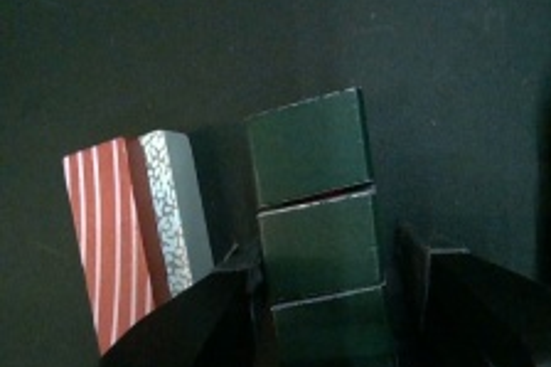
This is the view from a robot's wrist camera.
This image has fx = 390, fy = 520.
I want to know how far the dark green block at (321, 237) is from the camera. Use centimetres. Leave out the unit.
12

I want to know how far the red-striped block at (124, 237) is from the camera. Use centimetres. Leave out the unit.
14

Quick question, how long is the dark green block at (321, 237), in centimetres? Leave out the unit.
4

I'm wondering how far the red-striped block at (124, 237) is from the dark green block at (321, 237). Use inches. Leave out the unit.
3

